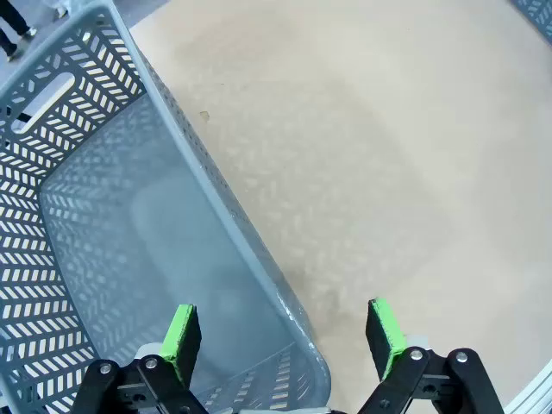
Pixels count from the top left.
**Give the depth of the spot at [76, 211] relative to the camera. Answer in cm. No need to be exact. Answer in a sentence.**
The estimated depth of the spot at [76, 211] from the camera is 28 centimetres.

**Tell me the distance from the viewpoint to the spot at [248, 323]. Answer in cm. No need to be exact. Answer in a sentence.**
The range from the camera to the spot at [248, 323] is 24 centimetres.

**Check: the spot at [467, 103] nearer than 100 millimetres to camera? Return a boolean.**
False

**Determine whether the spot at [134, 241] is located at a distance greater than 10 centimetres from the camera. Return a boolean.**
True

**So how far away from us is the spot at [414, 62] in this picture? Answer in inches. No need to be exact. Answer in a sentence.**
Relative to the camera, the spot at [414, 62] sits at a depth of 10 inches.

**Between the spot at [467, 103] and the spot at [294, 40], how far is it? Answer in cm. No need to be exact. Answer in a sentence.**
The vector from the spot at [294, 40] to the spot at [467, 103] has a length of 18 centimetres.

